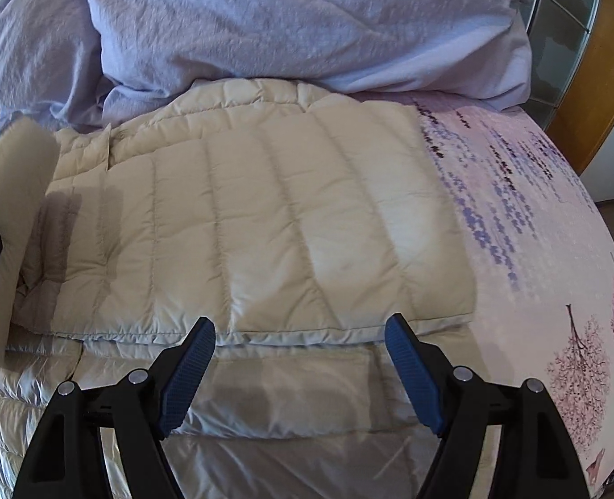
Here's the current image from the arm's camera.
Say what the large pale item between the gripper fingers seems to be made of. It seems to be made of smooth, padded fabric with stitched quilting.
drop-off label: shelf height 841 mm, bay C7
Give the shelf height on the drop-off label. 841 mm
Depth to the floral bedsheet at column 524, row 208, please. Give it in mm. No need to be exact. Approx. 213mm
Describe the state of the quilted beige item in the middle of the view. partly folded over
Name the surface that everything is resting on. It looks like a bed covered with a flower-patterned sheet.
